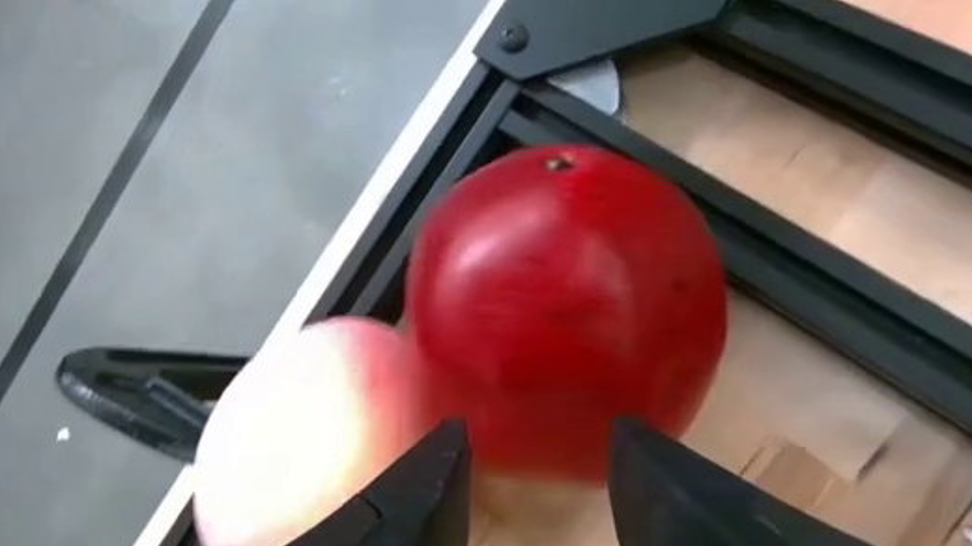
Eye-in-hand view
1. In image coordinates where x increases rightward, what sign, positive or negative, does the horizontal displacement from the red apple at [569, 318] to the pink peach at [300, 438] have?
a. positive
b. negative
b
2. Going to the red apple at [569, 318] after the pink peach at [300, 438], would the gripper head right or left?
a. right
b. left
a
